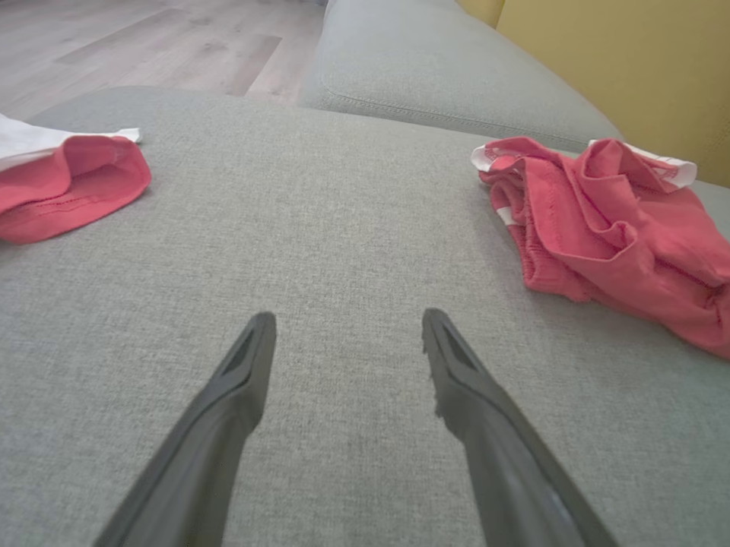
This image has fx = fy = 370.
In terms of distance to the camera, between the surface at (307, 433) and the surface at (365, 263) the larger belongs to the surface at (365, 263).
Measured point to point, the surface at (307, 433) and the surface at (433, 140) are twelve inches apart.
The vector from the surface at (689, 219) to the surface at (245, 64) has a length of seventy-one inches.
